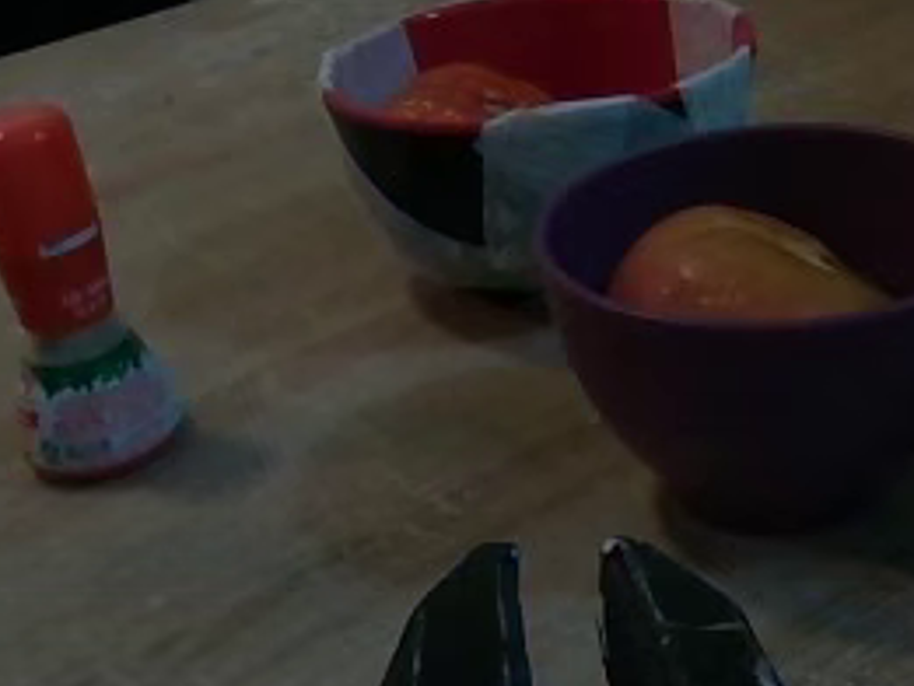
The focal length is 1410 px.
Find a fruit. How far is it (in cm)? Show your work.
Location: (709, 264)
Edges: (626, 257), (850, 266)
Span in the image = √((850 - 626)² + (266 - 257)²) = 224 px
Physical span ≈ 4.8 cm
Distance from the camera = focal length · physical span / span in the image = 1410 · 4.8 / 224 = 30.2 cm
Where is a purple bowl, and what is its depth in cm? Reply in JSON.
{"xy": [772, 425], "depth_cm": 27.7}
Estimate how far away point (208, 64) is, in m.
0.693
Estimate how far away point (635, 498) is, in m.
0.332
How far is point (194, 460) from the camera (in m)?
0.370
